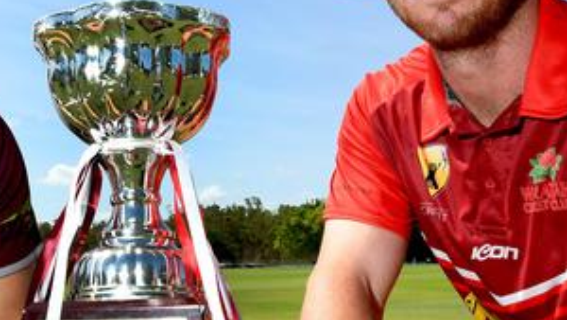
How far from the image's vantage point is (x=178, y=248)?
1676 millimetres

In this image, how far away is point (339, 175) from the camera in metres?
2.82

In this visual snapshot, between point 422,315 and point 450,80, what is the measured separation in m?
13.2

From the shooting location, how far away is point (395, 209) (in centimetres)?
267

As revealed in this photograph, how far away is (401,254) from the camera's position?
8.84ft

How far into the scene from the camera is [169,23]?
1616mm

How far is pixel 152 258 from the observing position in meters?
1.61

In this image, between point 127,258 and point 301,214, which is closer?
point 127,258

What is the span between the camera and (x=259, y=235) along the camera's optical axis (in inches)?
2244

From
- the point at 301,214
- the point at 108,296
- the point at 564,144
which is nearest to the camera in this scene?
the point at 108,296

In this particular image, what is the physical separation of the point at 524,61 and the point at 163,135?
1.10 meters

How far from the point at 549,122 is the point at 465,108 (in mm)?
224

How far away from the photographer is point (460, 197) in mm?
2504

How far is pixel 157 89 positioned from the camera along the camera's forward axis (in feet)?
5.40

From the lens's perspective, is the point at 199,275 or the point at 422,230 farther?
the point at 422,230

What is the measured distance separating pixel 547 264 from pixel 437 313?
13.5m

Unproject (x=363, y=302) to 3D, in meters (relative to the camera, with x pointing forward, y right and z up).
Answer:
(2.46, 0.18, -0.32)

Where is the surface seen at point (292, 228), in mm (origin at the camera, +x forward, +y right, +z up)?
(62071, 456, -3915)

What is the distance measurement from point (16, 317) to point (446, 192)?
3.59 feet

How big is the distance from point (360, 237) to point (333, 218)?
104 millimetres

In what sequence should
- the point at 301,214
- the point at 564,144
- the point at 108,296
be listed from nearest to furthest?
the point at 108,296 < the point at 564,144 < the point at 301,214

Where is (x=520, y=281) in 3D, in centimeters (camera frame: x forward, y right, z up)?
(246, 52, -27)
